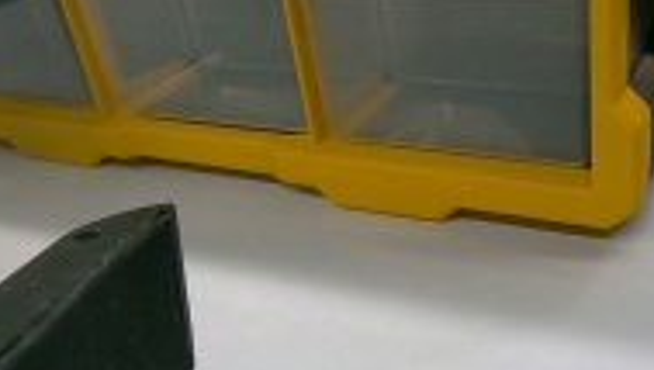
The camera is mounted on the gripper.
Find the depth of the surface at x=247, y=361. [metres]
0.245 m
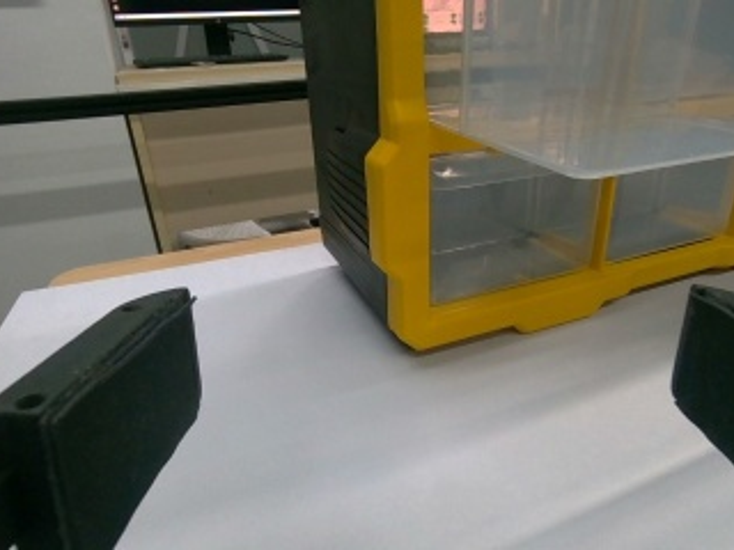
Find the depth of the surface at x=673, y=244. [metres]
0.325 m
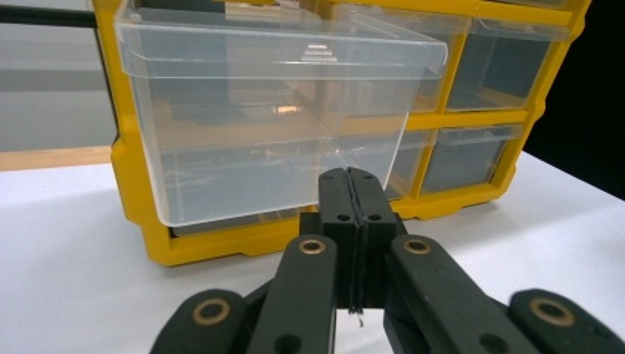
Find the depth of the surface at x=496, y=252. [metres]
0.316 m
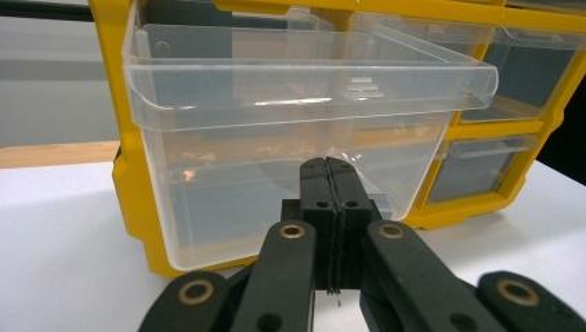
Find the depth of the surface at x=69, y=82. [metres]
1.143 m
